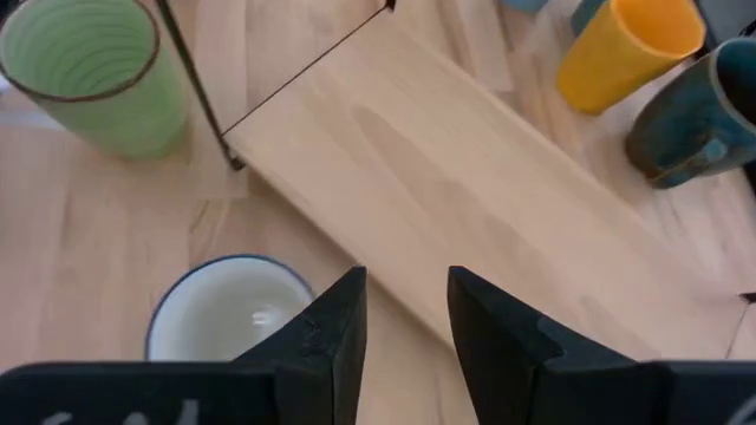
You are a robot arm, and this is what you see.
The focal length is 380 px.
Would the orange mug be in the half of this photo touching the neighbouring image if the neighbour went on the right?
Yes
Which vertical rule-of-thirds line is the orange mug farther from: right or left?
Left
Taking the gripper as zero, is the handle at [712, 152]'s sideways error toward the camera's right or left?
Right
